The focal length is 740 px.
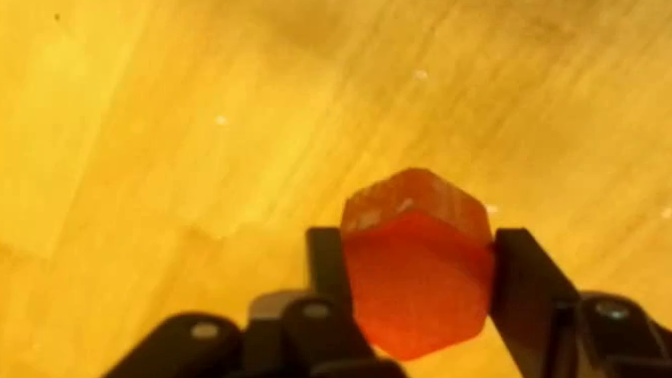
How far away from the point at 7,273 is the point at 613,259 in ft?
1.00

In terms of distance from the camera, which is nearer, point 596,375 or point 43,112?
point 596,375

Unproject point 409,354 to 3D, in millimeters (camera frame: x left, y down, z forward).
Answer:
(-17, 39, 172)

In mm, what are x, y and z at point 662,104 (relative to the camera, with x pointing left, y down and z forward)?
(-133, -35, 312)

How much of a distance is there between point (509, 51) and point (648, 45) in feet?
0.17

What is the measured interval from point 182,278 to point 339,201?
0.314ft

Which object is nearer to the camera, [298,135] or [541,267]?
[541,267]

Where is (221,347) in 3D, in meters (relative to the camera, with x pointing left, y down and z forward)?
(0.018, 0.025, 0.112)

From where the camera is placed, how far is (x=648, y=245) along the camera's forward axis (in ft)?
1.15

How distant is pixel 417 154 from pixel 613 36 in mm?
91

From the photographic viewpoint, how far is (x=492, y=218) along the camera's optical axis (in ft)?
1.14

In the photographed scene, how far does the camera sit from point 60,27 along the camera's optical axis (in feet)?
1.01

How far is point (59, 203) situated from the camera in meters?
0.36

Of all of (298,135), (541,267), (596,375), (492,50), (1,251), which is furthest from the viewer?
(1,251)

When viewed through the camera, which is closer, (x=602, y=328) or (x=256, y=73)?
(x=602, y=328)

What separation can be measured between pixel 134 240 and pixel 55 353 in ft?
0.33

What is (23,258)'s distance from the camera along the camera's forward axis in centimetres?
37.6

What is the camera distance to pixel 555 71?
30.8 centimetres

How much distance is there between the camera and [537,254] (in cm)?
15.4

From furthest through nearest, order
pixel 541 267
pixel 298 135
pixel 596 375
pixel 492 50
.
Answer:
pixel 298 135 > pixel 492 50 > pixel 541 267 > pixel 596 375

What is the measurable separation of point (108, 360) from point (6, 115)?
156mm

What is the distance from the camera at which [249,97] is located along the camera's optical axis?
32.1 centimetres

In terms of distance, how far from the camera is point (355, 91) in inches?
12.46
